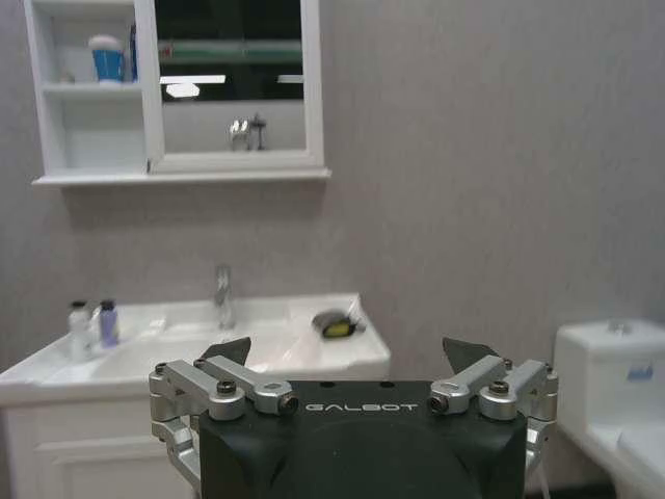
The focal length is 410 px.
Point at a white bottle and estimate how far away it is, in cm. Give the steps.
Position in the image: (79, 316)
Edge pixels: (78, 302), (80, 362)
Span in the image = √((80 - 78)² + (362 - 302)²) = 60 px
True span ≈ 14.7 cm
Depth = focal length × true span / span in the image = 410 × 14.7 / 60 = 100.5 cm
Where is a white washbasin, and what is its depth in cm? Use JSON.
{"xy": [164, 332], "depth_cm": 119.0}
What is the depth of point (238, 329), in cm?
119.7
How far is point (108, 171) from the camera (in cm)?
111.0
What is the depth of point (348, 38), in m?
1.199
